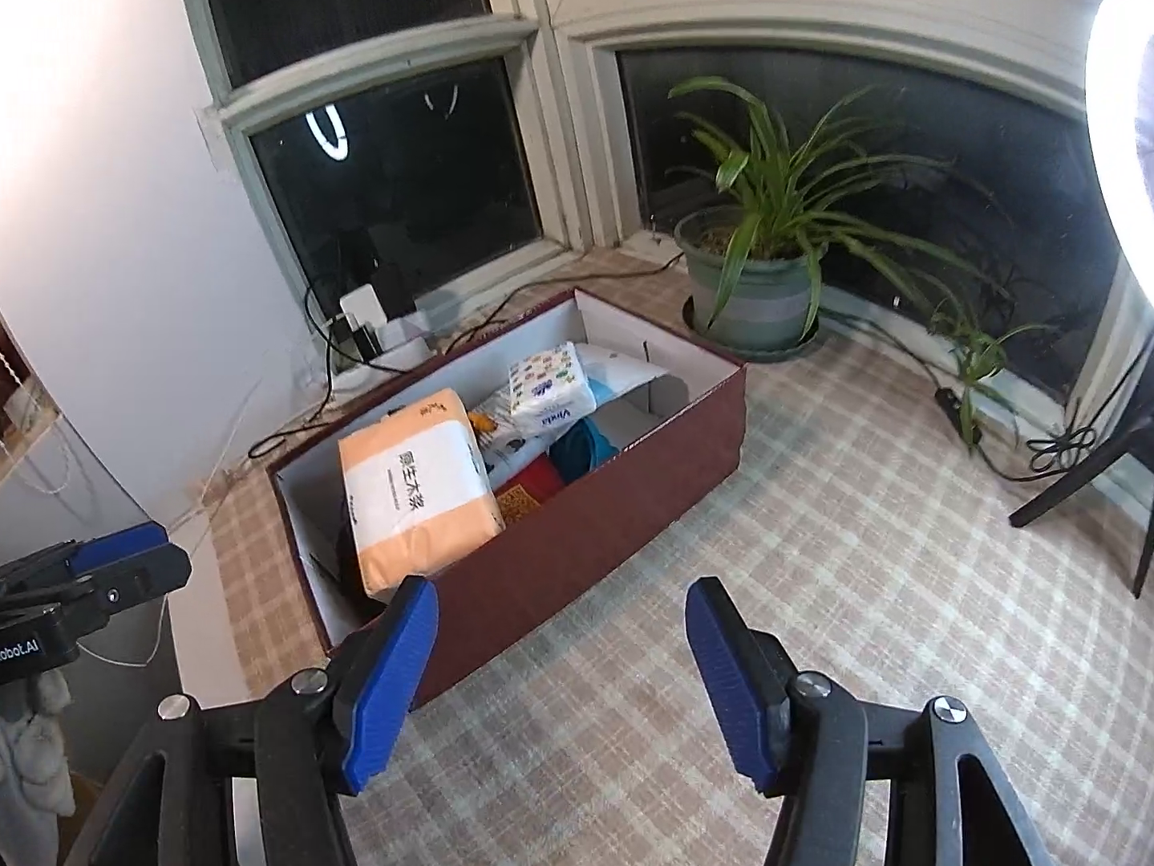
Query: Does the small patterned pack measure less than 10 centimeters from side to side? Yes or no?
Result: yes
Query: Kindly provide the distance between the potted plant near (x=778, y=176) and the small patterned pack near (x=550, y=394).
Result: 29.2 centimeters
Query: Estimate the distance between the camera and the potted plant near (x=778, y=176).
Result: 36.0 centimeters
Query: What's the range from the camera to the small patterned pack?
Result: 31.8 centimeters
